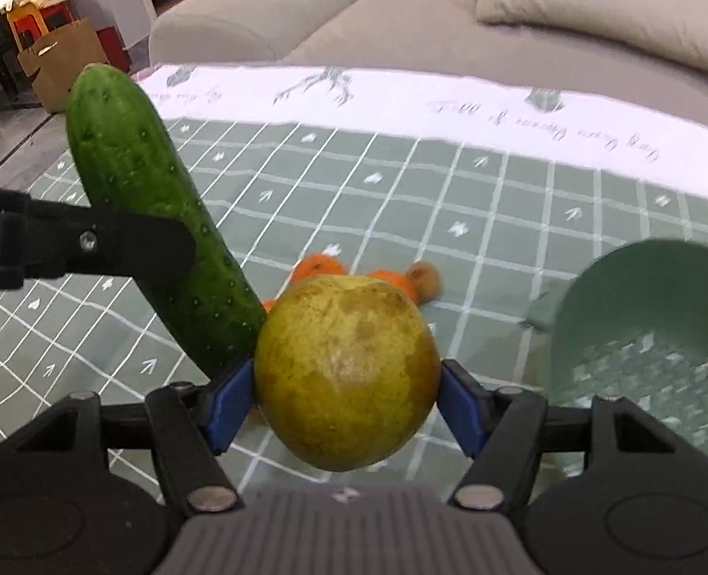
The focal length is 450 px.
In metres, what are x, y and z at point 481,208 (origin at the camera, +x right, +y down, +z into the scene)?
(0.112, -0.069, 0.387)

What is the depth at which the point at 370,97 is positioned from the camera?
20.90 inches

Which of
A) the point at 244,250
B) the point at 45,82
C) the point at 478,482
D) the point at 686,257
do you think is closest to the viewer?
the point at 478,482

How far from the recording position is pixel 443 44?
1.966 ft

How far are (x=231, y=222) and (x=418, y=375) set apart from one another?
33.9 centimetres

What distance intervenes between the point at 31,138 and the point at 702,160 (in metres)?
2.336

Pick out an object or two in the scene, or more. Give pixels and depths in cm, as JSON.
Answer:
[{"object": "green colander", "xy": [689, 366], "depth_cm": 26.2}, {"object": "cucumber", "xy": [139, 165], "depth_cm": 12.5}, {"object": "large yellow-green pear", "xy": [348, 372], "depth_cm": 11.4}]

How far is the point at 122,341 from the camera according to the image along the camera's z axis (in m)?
0.350

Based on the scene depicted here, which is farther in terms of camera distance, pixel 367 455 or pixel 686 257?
pixel 686 257

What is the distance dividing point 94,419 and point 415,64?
61.7cm

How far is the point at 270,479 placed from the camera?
27.0 cm

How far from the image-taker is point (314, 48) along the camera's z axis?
0.665m

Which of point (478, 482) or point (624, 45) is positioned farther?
point (624, 45)

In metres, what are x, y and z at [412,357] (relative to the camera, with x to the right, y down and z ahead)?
(0.015, 0.019, 0.120)

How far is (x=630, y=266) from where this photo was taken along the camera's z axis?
0.245 meters

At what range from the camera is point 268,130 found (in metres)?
0.512

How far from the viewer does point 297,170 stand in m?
0.455

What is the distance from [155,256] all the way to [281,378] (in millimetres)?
48
